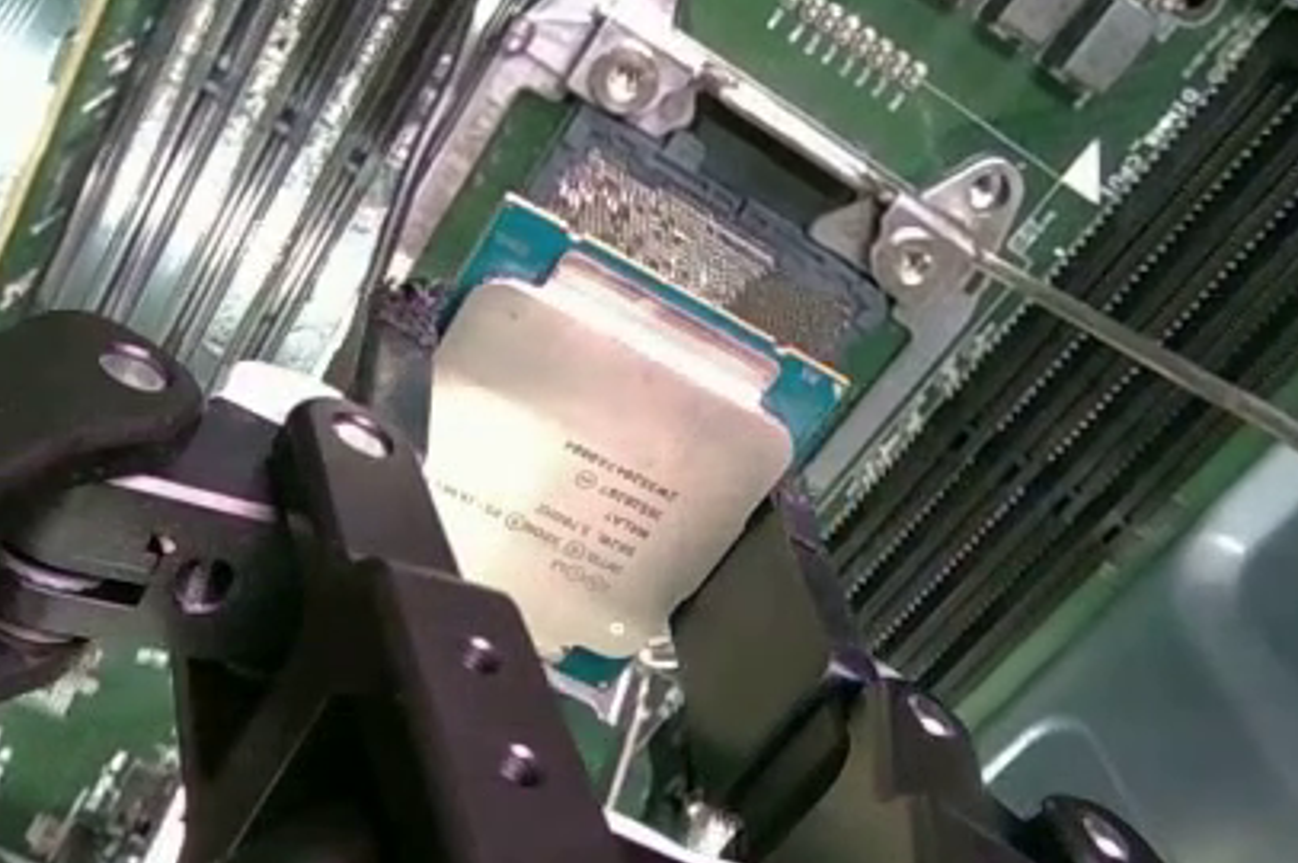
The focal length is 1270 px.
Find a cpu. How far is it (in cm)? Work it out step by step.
Position in the image: (612, 458)
Endpoints: (432, 367), (734, 540)
Apparent size = √((734 − 432)² + (540 − 367)²) = 348 px
Real size ≈ 4.2 cm
Depth = focal length × real size / apparent size = 1270 × 4.2 / 348 = 15.3 cm
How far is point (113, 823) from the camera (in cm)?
23.4
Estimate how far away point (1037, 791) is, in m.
0.202
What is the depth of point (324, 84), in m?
0.162
